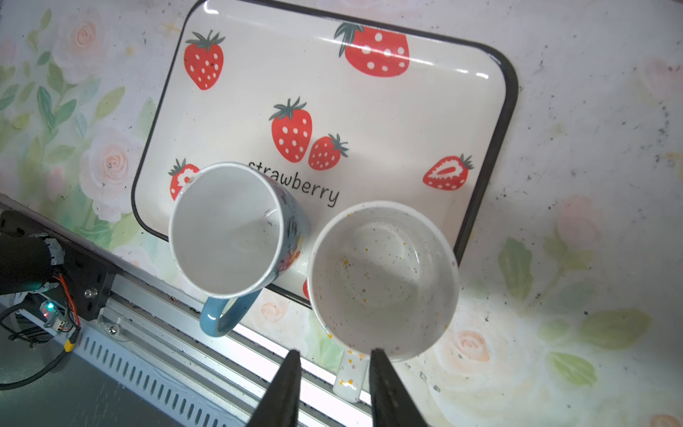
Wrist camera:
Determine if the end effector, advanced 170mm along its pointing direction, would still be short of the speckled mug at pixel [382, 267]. No
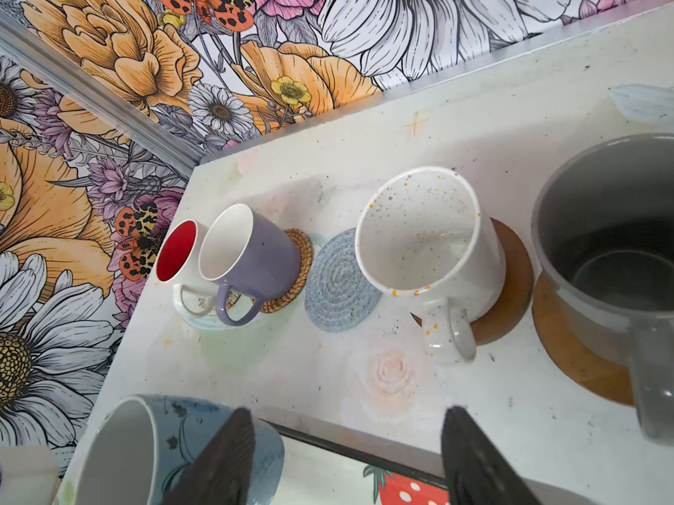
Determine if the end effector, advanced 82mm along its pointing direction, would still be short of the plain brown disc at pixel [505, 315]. Yes
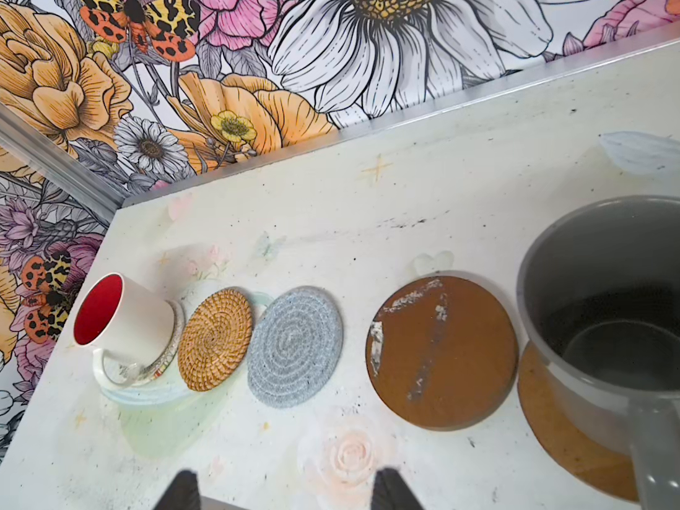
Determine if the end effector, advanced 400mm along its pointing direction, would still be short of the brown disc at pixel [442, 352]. No
